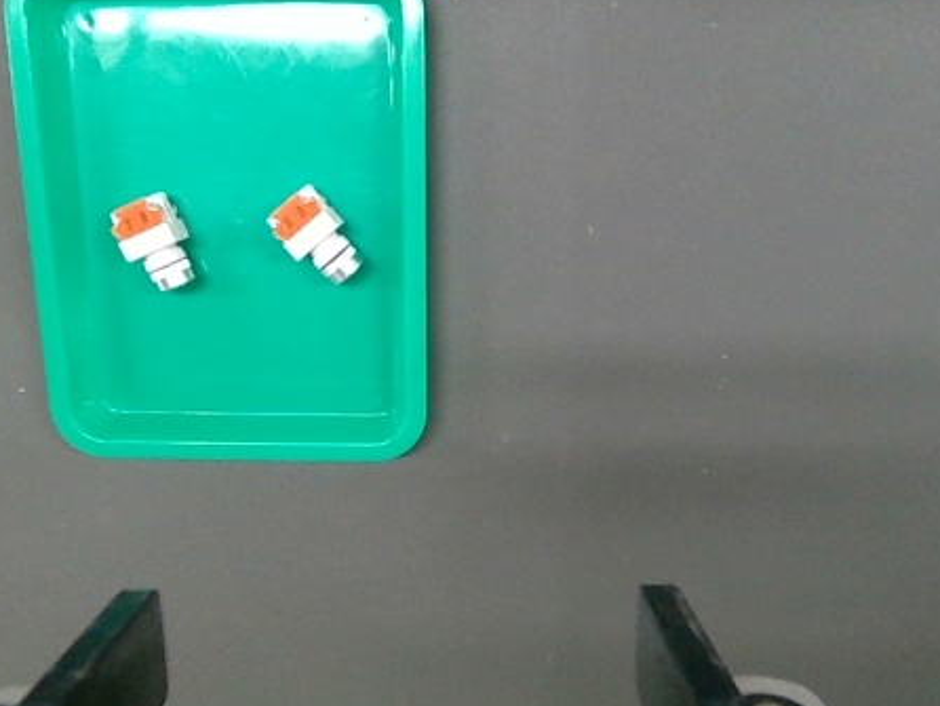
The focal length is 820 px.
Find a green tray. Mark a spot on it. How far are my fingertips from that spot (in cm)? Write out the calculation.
Where the fingertips would meet: at (404, 642), depth ≈ 16.4 cm
Green tray: at (222, 81), depth ≈ 54.1 cm
Forward = object depth - fingertip depth = 54.1 - 16.4 = 37.7 cm
Right of the fingertips ≈ -14.4 cm
Down from the fingertips ≈ -23.0 cm
Distance = √(forward² + right² + down²) = √(37.7² + (-14.4)² + (-23.0)²) = 46.5 cm
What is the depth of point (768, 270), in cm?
56.3
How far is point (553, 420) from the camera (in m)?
0.592
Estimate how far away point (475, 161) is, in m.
0.550
